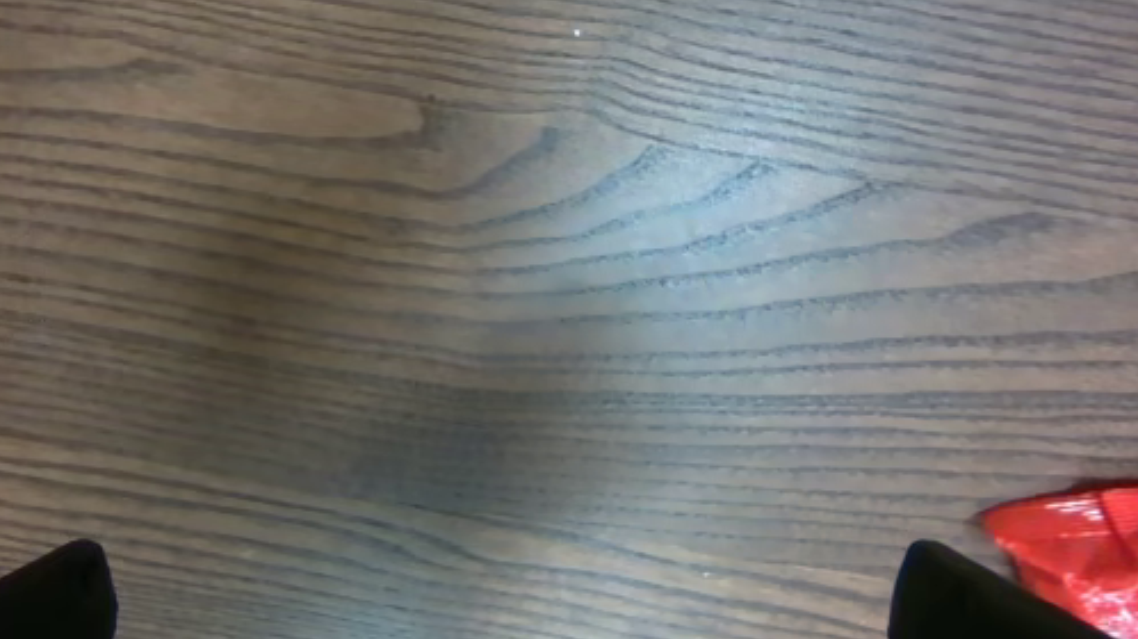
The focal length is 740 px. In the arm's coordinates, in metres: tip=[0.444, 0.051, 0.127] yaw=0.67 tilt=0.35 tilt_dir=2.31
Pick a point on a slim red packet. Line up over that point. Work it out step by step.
Slim red packet: pixel (1114, 548)
Where the gripper would land: (499, 385)
Gap right in the image: about 0.193 m
Gap up in the image: about -0.050 m
Image right, in the arm's axes = (cos(yaw), sin(yaw)) = (cos(0.67), sin(0.67)) = (0.784, 0.621)
Image up, in the arm's axes = (-sin(yaw), cos(yaw)) = (-0.621, 0.784)
Move = gap right * image right + gap up * image up = 0.193 * (0.784, 0.621) + (-0.050) * (-0.621, 0.784) = (0.182, 0.081) m
Goal = tip + move = (0.444, 0.051) + (0.182, 0.081) = (0.626, 0.132) m
Distance to move = sqrt(0.182^2 + 0.081^2) = 0.199 m
Lined up before moving (within 0.02 m)? 0.199 >= 0.02, so no
